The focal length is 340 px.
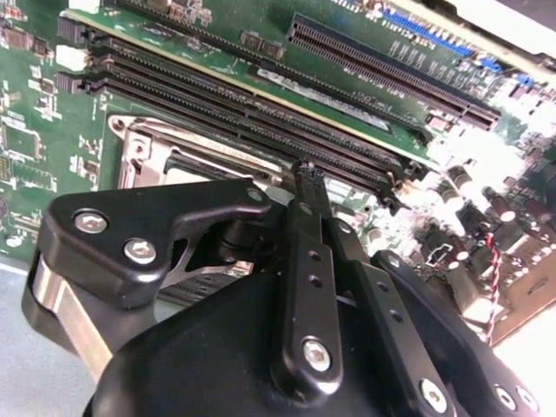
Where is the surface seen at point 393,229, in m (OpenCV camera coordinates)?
(0.062, 0.012, 0.182)

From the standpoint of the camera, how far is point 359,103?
14.0 centimetres

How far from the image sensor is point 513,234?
0.535 feet

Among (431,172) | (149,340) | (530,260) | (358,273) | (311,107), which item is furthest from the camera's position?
(530,260)

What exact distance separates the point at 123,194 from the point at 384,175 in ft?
0.375

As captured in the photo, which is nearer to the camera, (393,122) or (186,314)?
(186,314)

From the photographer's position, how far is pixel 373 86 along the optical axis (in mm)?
141

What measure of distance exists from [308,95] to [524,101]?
3.61 inches

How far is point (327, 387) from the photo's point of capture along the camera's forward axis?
0.198ft

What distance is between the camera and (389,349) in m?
0.073

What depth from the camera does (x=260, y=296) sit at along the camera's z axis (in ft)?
0.265

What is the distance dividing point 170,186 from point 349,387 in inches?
2.67

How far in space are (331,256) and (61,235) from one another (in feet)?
0.216

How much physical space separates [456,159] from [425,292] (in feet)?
0.258

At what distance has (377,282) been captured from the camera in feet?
0.309

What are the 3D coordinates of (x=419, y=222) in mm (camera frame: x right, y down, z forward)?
(74, 8, 178)

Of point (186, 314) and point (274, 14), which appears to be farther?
point (274, 14)

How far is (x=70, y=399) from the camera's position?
173 millimetres

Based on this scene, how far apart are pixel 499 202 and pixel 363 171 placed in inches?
2.64

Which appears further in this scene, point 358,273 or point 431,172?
point 431,172

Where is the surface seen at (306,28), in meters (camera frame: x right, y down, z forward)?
(0.010, -0.063, 0.121)

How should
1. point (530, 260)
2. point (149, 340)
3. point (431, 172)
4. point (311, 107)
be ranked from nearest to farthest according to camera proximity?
point (149, 340) < point (311, 107) < point (431, 172) < point (530, 260)

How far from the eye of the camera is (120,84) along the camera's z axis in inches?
5.58
